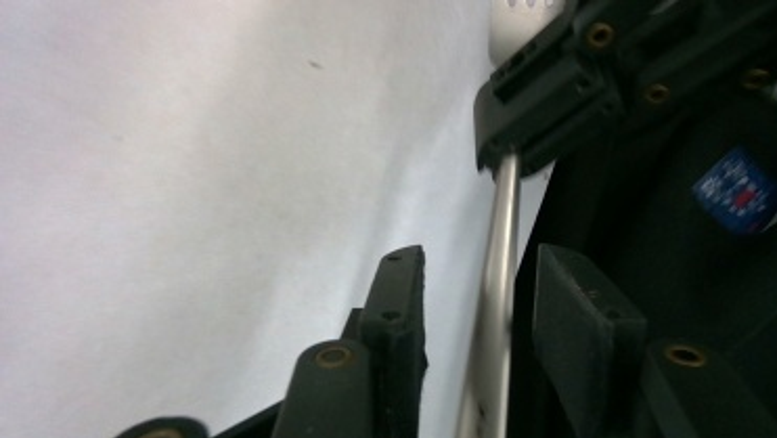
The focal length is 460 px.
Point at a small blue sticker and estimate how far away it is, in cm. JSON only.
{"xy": [744, 198], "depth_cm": 21.6}
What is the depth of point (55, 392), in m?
0.14
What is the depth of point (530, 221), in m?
0.18
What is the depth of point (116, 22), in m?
0.14
